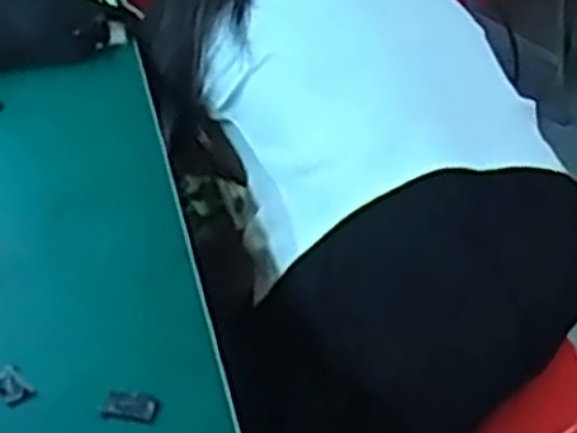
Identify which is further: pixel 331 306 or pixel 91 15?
pixel 91 15

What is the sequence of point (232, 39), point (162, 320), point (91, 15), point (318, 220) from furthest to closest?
1. point (91, 15)
2. point (232, 39)
3. point (318, 220)
4. point (162, 320)

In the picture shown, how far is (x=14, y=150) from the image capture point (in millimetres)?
864

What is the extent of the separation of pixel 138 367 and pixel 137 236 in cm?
14.7

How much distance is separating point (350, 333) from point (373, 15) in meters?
0.304

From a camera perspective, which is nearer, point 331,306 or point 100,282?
point 100,282

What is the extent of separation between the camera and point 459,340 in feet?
2.636

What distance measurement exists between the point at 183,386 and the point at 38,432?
84mm

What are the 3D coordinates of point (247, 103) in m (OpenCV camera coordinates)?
(-0.036, -0.105, 0.883)

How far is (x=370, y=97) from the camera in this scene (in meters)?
0.882

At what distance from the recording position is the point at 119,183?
793 millimetres

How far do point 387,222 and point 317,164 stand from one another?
4.63 inches

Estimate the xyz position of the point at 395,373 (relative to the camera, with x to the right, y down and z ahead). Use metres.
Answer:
(0.094, 0.136, 0.827)

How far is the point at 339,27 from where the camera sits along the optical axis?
894 mm

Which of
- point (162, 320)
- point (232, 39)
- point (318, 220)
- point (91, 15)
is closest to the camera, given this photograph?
point (162, 320)

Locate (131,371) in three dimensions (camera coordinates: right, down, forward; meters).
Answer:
(-0.092, 0.093, 0.606)

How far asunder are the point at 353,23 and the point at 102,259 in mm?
336

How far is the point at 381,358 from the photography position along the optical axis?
2.708ft

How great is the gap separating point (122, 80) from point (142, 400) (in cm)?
42.1

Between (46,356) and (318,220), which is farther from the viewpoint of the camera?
(318,220)

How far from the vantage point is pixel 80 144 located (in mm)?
853

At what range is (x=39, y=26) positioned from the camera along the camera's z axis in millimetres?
979

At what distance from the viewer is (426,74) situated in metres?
0.893
